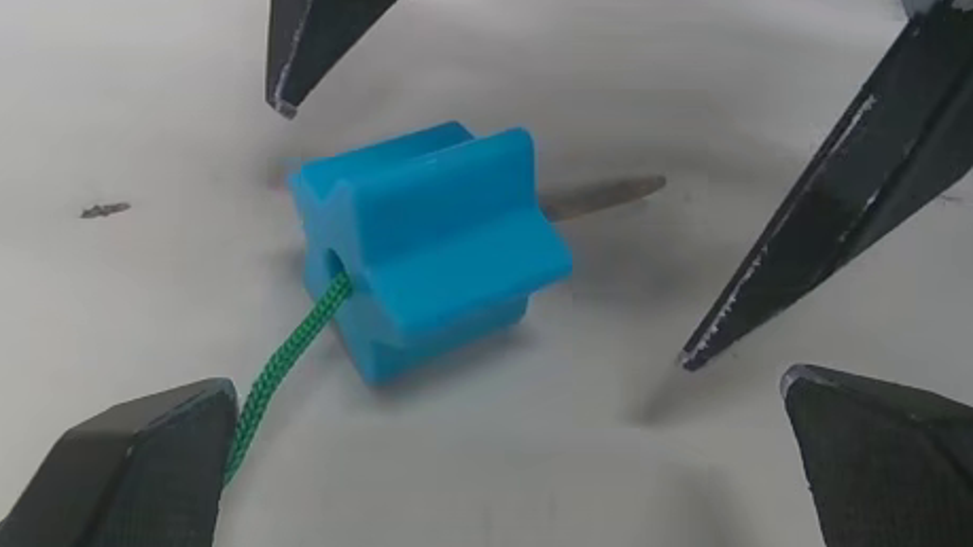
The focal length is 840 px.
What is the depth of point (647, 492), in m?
0.117
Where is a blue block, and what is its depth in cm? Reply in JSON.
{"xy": [439, 232], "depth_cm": 11.1}
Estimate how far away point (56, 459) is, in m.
0.072
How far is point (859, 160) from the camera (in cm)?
9.8
